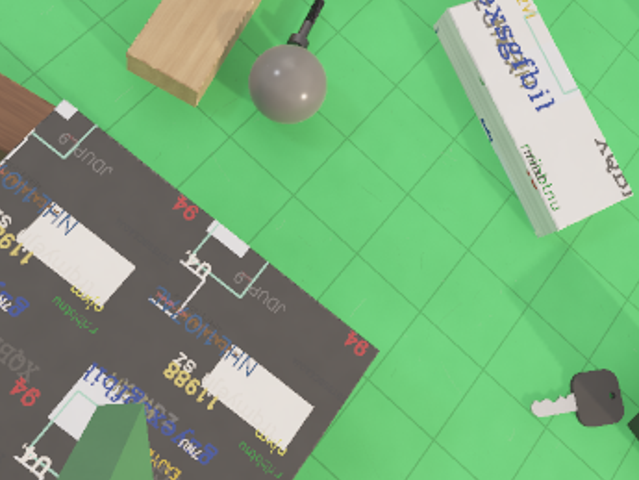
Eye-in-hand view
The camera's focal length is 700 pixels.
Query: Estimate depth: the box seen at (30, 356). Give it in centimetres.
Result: 24.5 cm
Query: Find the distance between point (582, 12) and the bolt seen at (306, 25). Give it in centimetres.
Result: 18.3 cm
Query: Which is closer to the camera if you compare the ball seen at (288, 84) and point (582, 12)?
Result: The ball seen at (288, 84)
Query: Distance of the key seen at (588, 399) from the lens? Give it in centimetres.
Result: 37.0 cm
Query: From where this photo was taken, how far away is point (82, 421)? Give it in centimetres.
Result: 24.5 cm
